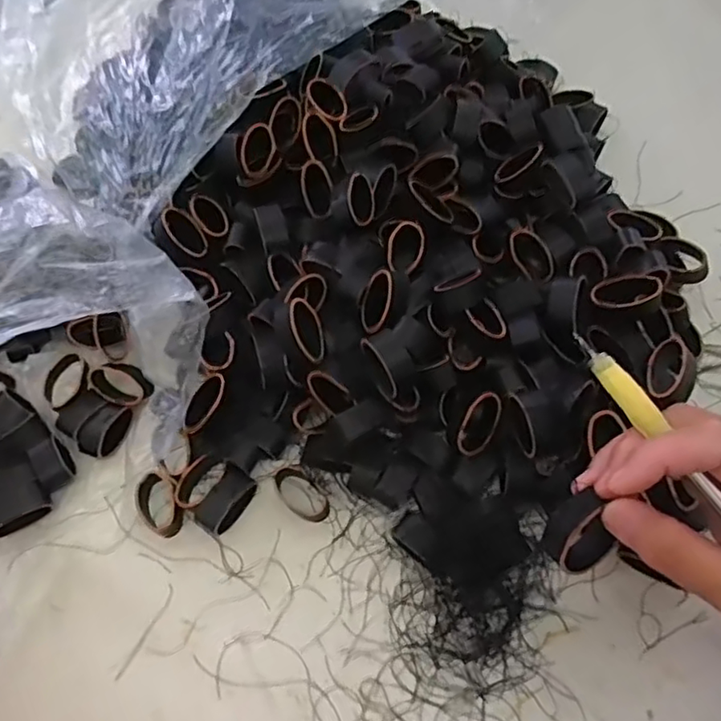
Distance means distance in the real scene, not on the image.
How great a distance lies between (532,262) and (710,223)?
0.145 meters

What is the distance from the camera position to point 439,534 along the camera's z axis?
355mm

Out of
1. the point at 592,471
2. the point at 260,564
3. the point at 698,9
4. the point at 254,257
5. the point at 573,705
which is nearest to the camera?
the point at 592,471

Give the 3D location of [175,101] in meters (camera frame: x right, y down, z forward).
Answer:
(-0.136, -0.191, 0.449)

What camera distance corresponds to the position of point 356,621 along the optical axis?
35.1cm

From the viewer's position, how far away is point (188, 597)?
0.364 m

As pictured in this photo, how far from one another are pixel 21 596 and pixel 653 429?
1.201 feet

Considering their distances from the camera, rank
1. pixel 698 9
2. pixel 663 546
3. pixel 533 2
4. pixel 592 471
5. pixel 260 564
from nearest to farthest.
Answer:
1. pixel 663 546
2. pixel 592 471
3. pixel 260 564
4. pixel 698 9
5. pixel 533 2

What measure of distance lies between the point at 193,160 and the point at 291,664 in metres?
0.334

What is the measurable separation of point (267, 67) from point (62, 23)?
260mm

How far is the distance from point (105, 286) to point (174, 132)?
0.139 m

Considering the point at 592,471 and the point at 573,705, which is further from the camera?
the point at 573,705

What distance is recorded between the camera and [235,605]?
14.18 inches

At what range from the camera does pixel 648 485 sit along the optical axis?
24.5 centimetres

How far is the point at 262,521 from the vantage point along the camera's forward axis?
38.5 centimetres

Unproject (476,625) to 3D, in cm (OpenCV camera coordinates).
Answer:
(6.5, 14.8, 34.2)

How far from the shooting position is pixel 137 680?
0.342 metres

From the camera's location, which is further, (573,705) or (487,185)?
(487,185)

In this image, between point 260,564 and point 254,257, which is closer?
point 260,564

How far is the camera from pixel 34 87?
50.8 centimetres

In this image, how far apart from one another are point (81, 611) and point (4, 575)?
0.055 m

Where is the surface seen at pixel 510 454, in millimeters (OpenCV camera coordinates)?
(91, 57, 370)

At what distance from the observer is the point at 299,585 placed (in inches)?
14.33
